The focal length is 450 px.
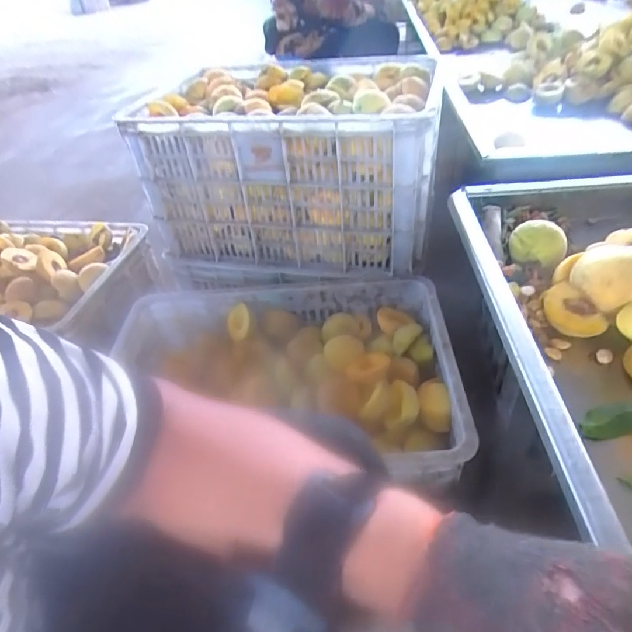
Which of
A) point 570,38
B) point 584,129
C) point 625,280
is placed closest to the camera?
point 625,280

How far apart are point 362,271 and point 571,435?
53.2 centimetres

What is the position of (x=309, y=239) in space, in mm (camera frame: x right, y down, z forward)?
(-11, -140, 830)

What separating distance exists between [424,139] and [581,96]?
659mm

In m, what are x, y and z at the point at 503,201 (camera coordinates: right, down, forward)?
(0.267, -0.163, 0.647)

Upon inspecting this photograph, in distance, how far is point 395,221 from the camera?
2.496 feet

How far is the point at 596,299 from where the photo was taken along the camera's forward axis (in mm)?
454

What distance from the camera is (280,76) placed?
0.922 m

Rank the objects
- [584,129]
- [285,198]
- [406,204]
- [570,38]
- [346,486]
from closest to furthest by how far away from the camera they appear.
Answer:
[346,486] → [406,204] → [285,198] → [584,129] → [570,38]

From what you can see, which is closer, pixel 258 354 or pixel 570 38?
pixel 258 354

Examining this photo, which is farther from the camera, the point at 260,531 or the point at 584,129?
the point at 584,129

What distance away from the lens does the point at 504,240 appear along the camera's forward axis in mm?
570

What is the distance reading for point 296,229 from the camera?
2.722ft

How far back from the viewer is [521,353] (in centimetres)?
40.7

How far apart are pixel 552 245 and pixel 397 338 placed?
11.73 inches

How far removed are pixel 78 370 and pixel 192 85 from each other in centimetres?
89.4

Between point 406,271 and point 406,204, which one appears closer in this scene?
point 406,204

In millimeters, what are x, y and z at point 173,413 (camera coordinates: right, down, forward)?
(-84, 58, 268)

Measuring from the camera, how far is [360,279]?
83.7 centimetres

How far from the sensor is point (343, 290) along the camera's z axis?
2.754ft

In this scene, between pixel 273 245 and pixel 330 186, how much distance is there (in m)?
0.194

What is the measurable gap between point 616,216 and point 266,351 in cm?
57.6

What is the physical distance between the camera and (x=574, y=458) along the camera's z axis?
322mm
